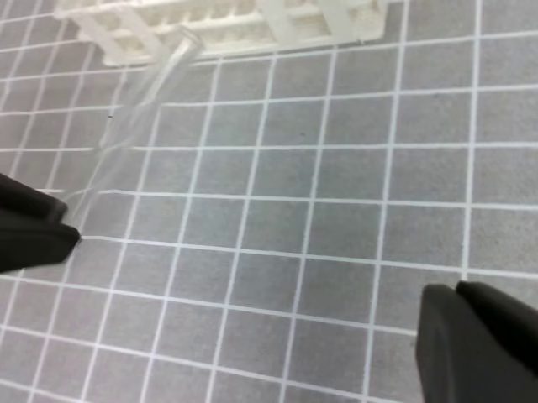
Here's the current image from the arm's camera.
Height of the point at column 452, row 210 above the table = 0.0 centimetres
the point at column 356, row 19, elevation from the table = 1.7 centimetres
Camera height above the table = 30.6 centimetres
